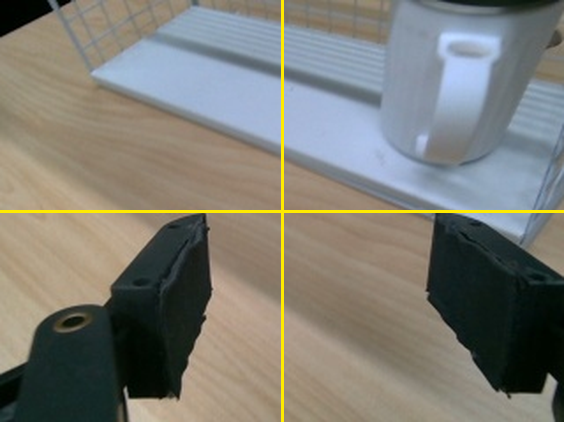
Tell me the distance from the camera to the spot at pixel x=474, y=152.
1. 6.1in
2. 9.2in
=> 2. 9.2in
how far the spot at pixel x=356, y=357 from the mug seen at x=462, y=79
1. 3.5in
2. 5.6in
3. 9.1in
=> 2. 5.6in
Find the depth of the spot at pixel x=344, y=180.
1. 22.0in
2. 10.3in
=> 2. 10.3in
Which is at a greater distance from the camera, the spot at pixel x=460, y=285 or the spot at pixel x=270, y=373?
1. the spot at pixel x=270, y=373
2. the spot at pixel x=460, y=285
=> 1. the spot at pixel x=270, y=373
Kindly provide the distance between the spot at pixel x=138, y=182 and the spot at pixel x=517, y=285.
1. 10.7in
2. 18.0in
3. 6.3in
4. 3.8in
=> 1. 10.7in
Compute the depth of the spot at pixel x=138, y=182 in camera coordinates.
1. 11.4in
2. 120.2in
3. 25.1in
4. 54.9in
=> 1. 11.4in
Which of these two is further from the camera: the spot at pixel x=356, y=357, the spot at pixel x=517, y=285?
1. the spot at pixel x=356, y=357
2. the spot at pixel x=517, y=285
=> 1. the spot at pixel x=356, y=357
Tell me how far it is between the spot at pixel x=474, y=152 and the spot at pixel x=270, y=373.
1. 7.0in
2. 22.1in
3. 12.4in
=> 1. 7.0in
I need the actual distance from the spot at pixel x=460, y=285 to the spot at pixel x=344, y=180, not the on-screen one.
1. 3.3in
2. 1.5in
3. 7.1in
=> 3. 7.1in
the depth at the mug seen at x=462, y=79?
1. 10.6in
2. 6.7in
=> 2. 6.7in
